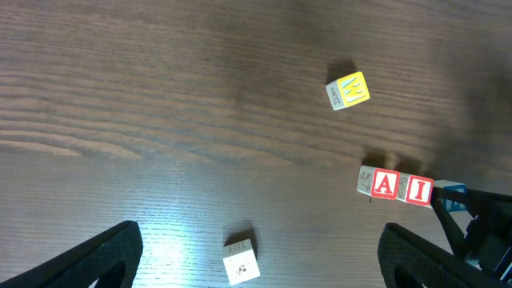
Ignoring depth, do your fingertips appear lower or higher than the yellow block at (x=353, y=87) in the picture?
lower
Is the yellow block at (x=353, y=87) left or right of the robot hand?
right
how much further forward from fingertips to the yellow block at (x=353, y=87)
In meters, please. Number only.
0.193
